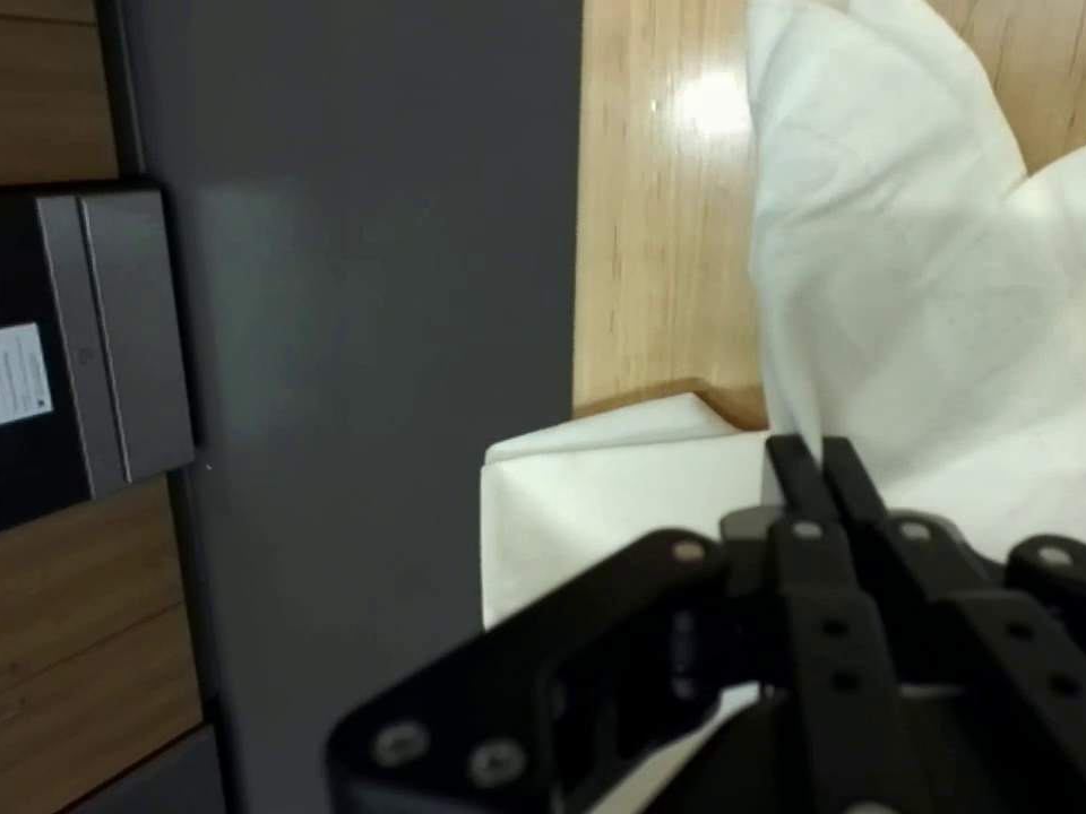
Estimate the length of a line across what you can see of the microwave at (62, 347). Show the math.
Actual size ≈ 78.4 cm
Edge pixels: (56, 186), (68, 504)
Size in pixels = √((68 − 56)² + (504 − 186)²) = 318 px
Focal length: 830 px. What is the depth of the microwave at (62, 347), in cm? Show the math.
Depth = focal length × actual size / size in pixels = 830 × 78.4 / 318 = 204.6 cm
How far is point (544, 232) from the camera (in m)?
1.527
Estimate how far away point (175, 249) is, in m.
2.191
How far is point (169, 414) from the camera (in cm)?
228.7
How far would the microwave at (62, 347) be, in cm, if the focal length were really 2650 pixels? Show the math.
Depth = focal length × actual size / size in pixels = 2650 × 78.4 / 318 = 653.3 cm
